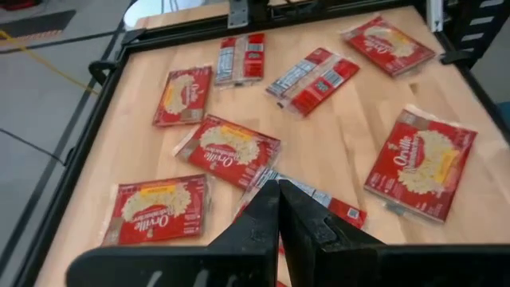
From the camera's view, which side of the gripper, right or left, is the same side the face-up red butter popcorn packet at column 160, row 206 is on?
left
From the camera's view, if the gripper moved a little rightward, would the space between it and the face-up red butter popcorn packet at column 160, row 206 get larger or smaller?
larger
